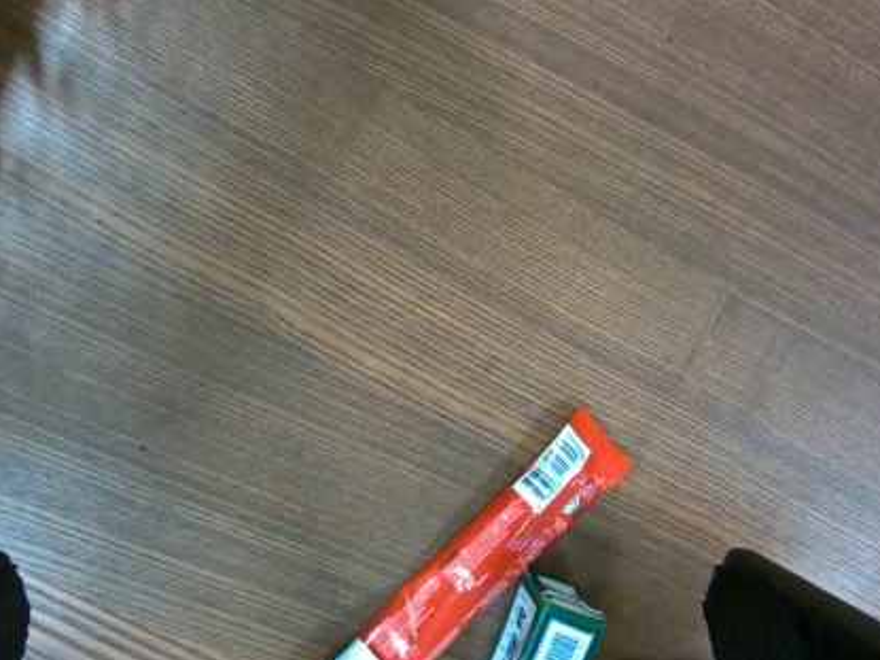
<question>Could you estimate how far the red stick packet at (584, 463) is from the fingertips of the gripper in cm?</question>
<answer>19.6</answer>
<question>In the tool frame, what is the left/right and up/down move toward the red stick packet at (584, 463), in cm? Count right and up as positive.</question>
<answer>(8.5, -8.9)</answer>
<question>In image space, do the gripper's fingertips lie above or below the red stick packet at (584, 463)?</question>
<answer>below</answer>
